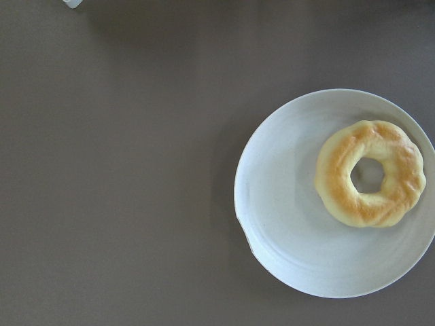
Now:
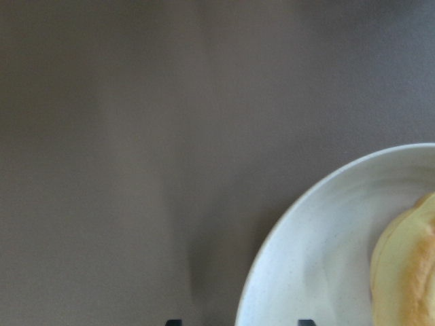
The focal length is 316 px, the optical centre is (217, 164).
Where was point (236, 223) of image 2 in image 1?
[248, 109]
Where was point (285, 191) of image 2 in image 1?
[277, 98]
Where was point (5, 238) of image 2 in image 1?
[136, 91]
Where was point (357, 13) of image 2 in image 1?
[336, 11]
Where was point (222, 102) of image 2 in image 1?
[253, 45]
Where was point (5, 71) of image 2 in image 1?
[150, 12]
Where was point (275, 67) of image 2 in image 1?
[284, 32]
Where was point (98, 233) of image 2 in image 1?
[179, 99]
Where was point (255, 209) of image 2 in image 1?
[259, 104]
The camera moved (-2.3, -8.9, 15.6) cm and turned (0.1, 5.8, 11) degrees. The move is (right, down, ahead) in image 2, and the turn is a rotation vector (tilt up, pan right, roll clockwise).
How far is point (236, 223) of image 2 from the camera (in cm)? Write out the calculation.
In image 1: (248, 109)
Lens distortion: small
Without the rotation = (248, 109) rotated by (-0.1, -5.8, -11) degrees = (205, 108)
Parallax in y = 108 − 223 = -115 px
Pixels from centre = 108 − 164 = -56 px
Depth = (focal length × move down − pixels from centre × move ahead) / parallax = (316 × (-8.9) − (-56) × 15.6) / (-115) = (-2812.4 − (-873.6)) / (-115) = -1938.8 / (-115) = 16.9 cm
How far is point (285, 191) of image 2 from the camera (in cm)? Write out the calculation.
In image 1: (277, 98)
Lens distortion: small
Without the rotation = (277, 98) rotated by (-0.1, -5.8, -11) degrees = (231, 92)
Parallax in y = 92 − 191 = -99 px
Pixels from centre = 92 − 164 = -72 px
Depth = (focal length × move down − pixels from centre × move ahead) / parallax = (316 × (-8.9) − (-72) × 15.6) / (-99) = (-2812.4 − (-1123.2)) / (-99) = -1689.2 / (-99) = 17.1 cm
